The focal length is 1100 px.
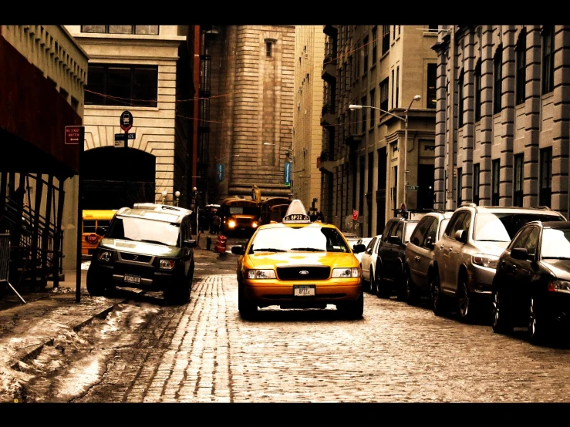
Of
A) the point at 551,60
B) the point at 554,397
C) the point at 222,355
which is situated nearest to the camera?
the point at 554,397

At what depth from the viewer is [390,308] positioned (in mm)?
21500

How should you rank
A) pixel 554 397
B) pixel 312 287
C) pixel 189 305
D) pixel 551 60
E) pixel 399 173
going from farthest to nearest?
1. pixel 399 173
2. pixel 551 60
3. pixel 189 305
4. pixel 312 287
5. pixel 554 397

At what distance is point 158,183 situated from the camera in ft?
200

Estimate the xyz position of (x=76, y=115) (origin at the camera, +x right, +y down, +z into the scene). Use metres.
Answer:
(-4.86, -2.29, 25.73)

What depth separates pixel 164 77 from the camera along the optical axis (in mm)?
60594

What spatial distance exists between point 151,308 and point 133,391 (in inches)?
445

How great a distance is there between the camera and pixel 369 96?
68938 millimetres

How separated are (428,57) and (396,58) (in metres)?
2.46

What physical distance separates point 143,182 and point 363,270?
1282 inches

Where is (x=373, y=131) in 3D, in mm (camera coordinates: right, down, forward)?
(5429, -5027, 67500)

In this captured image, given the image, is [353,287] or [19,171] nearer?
[353,287]

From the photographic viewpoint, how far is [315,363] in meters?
12.0

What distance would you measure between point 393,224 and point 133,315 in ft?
30.8

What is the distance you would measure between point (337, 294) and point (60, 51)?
1689 centimetres

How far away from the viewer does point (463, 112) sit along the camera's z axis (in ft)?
148

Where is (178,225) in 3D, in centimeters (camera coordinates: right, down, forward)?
(-233, 26, 2416)

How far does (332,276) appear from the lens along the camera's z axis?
17812mm

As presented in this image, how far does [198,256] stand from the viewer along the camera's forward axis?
56.8 m

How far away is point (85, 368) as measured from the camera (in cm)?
1177

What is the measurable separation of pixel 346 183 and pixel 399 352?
6586 cm

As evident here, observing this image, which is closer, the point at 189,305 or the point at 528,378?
the point at 528,378

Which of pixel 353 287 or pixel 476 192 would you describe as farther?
pixel 476 192
